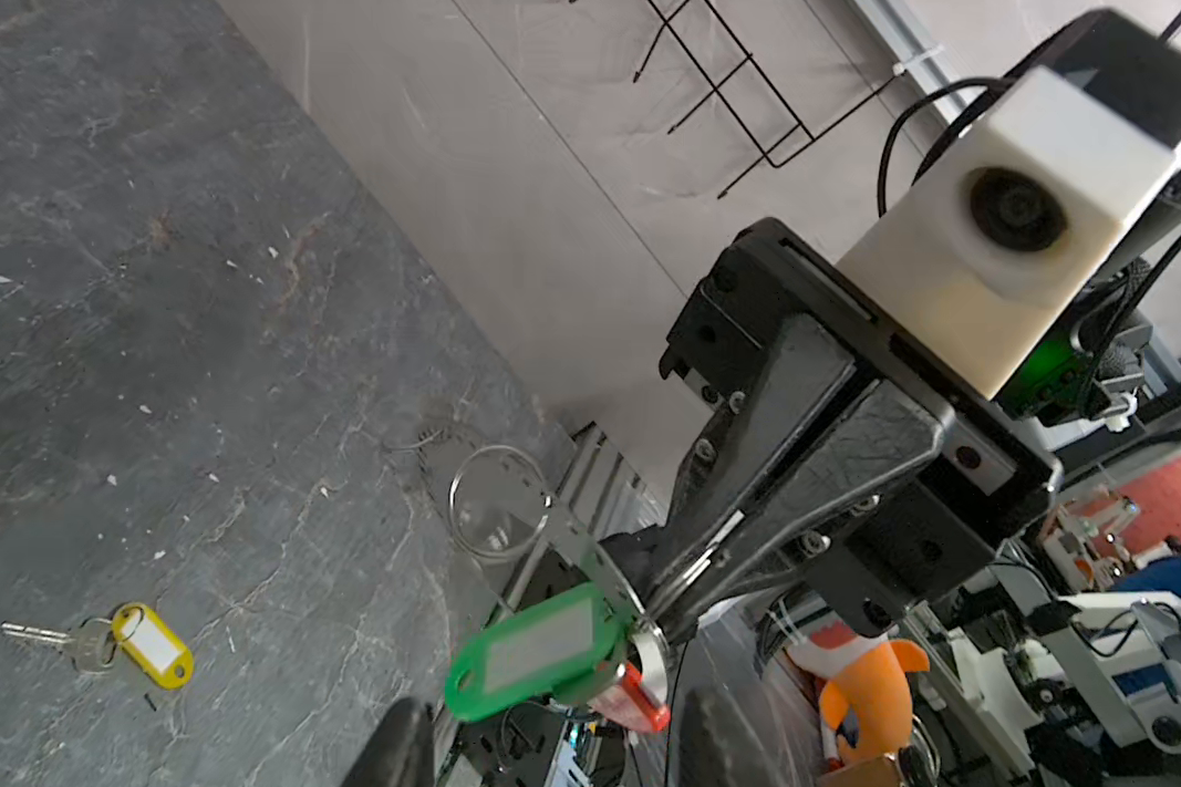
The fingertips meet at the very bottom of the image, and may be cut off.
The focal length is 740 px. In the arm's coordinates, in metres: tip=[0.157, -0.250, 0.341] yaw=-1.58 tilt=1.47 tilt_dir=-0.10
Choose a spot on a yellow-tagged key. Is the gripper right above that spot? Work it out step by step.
Yellow-tagged key: pixel (143, 633)
Going straight down, the gripper lands: below the picture
Error right in the picture: about 0.010 m
Error up in the picture: about 0.180 m
Picture right, in the arm's axes = (cos(yaw), sin(yaw)) = (cos(-1.58), sin(-1.58)) = (-0.009, -1.000)
Picture up, in the arm's axes = (-sin(yaw), cos(yaw)) = (1.000, -0.009)
Move = error right * picture right + error up * picture up = 0.010 * (-0.009, -1.000) + 0.180 * (1.000, -0.009) = (0.180, -0.012) m
New position = tip + move = (0.157, -0.250) + (0.180, -0.012) = (0.337, -0.262) m
Distance to move = sqrt(0.180^2 + (-0.012)^2) = 0.180 m
Lined up (within 0.02 m)? 0.180 >= 0.02, so no
